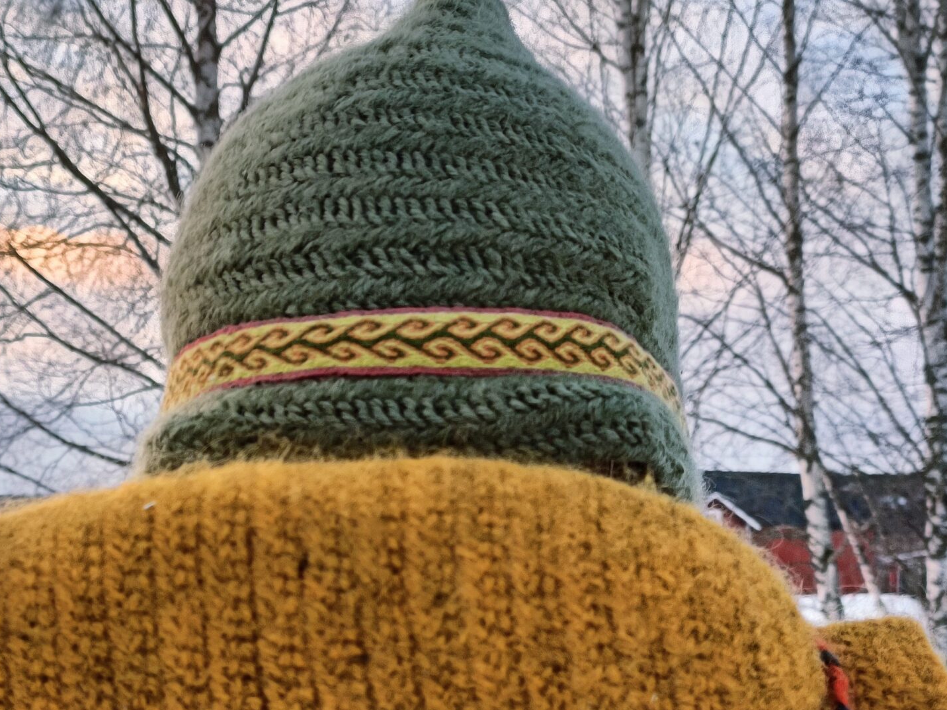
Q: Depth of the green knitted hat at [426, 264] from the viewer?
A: ~47.9 cm
